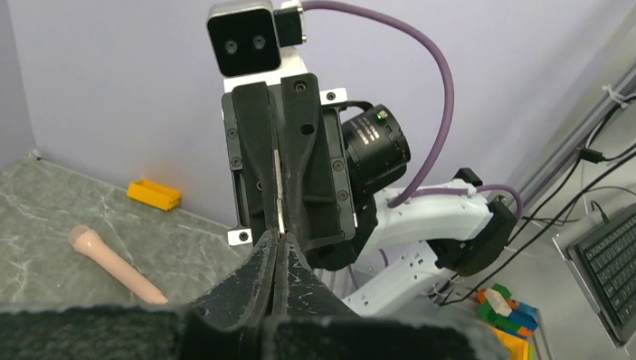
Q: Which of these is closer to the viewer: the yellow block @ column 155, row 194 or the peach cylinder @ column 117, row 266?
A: The peach cylinder
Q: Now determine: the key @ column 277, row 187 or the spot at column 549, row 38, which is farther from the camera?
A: The spot at column 549, row 38
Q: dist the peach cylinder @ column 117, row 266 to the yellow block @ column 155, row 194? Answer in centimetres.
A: Approx. 20.6 cm
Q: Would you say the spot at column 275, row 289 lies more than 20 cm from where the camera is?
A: No
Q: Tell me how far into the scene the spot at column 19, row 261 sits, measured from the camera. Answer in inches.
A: Approx. 26.3 in
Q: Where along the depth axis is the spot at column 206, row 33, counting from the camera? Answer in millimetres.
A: Approx. 676 mm
